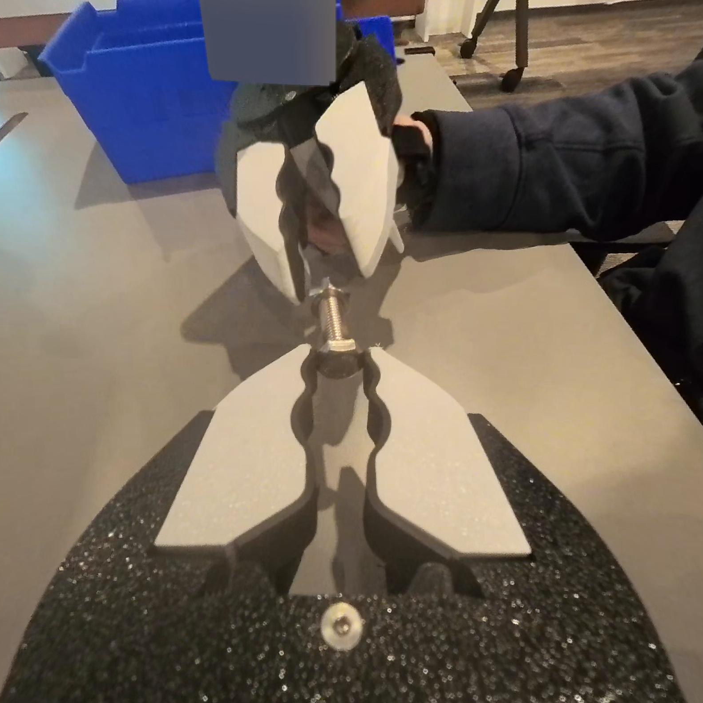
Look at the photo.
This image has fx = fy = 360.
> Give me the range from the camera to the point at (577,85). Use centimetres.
about 239.2 cm
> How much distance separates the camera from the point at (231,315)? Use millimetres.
about 252 mm
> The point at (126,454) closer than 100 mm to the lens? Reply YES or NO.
NO
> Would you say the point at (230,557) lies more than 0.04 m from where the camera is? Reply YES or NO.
YES
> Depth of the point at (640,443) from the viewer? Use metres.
about 0.188 m
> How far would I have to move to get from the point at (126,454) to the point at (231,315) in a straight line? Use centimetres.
about 11.1 cm
